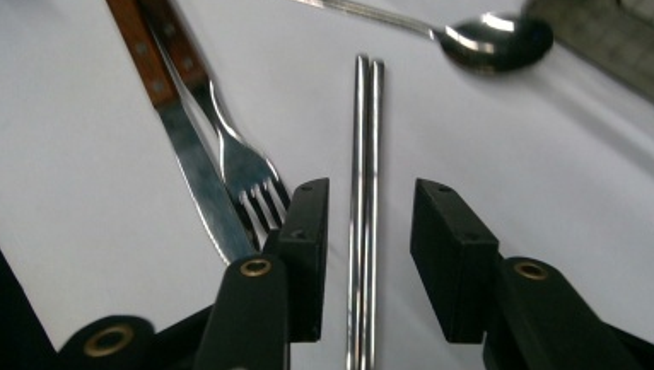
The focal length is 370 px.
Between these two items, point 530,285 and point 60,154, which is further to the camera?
point 60,154

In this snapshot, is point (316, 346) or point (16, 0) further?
point (16, 0)

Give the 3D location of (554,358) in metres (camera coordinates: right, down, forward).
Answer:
(0.030, 0.023, 0.048)

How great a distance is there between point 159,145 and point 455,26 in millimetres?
159

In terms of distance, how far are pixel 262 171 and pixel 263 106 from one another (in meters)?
0.036

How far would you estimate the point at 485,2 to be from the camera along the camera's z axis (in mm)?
192

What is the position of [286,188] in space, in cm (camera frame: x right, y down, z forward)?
(-1.8, 0.1, 16.8)

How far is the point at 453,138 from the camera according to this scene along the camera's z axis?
0.168 metres

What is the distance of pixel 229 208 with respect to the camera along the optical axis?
164 mm

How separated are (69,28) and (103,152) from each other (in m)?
0.093

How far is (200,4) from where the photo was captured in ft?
0.701

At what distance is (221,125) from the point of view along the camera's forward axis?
0.179 metres

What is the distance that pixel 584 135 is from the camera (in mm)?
162

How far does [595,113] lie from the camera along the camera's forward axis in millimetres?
166

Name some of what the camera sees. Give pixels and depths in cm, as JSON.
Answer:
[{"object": "fork", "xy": [229, 147], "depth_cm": 17.6}]

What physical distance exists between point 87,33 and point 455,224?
236 millimetres

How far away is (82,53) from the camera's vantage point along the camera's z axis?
0.691 ft

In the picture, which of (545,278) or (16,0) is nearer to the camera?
(545,278)
